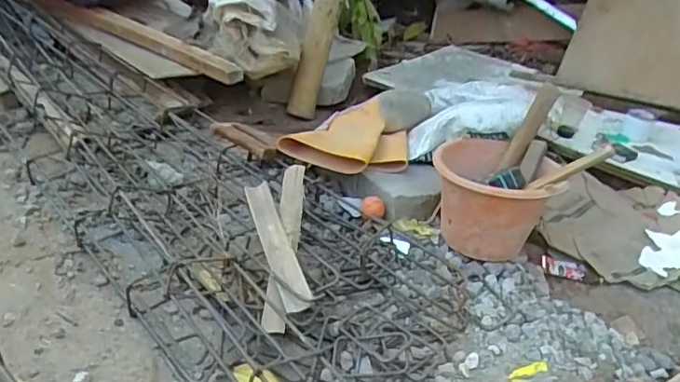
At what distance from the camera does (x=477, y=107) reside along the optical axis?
122.1 centimetres

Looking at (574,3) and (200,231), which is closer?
(200,231)

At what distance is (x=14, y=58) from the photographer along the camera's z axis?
1441mm

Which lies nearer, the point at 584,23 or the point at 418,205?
the point at 418,205

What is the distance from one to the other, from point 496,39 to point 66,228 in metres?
1.726

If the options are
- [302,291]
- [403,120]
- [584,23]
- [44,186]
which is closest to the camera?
[302,291]

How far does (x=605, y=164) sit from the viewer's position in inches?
51.17

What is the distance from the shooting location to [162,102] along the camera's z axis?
4.705ft

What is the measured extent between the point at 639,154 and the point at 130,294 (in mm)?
1188

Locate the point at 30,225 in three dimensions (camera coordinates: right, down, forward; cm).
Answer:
(-61.0, 6.7, 109.9)

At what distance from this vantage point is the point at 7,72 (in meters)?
1.453

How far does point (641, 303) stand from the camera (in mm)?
1040

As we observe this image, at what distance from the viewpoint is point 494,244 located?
103.4 cm

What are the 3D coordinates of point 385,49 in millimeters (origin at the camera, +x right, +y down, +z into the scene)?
(176, -550, 2171)

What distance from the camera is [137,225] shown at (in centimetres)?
107.2

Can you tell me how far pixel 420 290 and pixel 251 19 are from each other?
0.826 metres

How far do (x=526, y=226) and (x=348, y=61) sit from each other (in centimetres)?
95.3

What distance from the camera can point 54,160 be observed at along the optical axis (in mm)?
1310

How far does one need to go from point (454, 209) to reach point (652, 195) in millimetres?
566

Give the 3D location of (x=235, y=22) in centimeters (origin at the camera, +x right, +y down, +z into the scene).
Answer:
(-26.7, -42.9, 142.2)

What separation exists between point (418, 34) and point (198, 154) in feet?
5.000

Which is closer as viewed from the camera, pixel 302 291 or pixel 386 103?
pixel 302 291

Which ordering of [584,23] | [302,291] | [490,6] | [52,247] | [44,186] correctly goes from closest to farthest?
[302,291], [52,247], [44,186], [584,23], [490,6]
